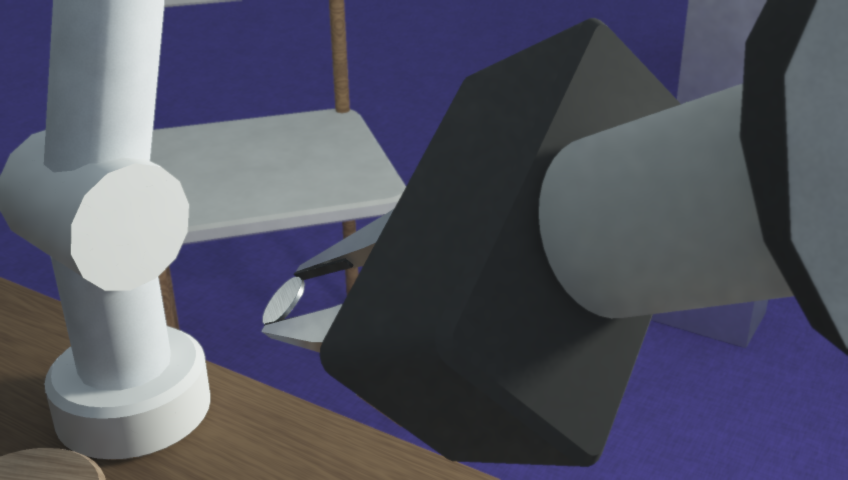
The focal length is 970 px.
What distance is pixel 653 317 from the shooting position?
2.05m

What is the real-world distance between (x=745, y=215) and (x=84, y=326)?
0.38 m

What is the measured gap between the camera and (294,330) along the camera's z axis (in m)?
0.36

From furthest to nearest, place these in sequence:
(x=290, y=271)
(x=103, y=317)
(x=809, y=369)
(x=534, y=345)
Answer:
(x=290, y=271) → (x=809, y=369) → (x=103, y=317) → (x=534, y=345)

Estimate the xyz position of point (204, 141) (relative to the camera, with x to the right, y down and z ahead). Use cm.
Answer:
(-39.6, -17.8, 176.0)

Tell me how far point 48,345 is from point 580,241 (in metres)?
0.47

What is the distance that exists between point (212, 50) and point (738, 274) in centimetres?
366.9

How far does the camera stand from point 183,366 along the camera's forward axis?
52.6 centimetres

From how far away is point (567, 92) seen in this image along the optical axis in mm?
257

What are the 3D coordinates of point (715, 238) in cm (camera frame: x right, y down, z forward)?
(6.0, 0.0, 20.1)

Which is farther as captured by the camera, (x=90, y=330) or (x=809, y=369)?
(x=809, y=369)

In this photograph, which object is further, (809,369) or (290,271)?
(290,271)

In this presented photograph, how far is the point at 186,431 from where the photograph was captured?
523mm

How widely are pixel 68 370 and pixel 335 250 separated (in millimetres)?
222

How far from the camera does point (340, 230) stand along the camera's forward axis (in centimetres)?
242.6

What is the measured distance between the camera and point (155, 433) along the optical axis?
1.667 ft

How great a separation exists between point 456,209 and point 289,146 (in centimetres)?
150.9

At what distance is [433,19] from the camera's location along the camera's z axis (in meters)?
4.02

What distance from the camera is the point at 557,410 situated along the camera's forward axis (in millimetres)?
237

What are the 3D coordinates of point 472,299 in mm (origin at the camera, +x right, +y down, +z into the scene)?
(11, 14, 228)

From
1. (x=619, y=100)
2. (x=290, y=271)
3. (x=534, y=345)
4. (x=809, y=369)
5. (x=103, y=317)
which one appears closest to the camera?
(x=534, y=345)

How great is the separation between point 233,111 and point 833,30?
3110 mm
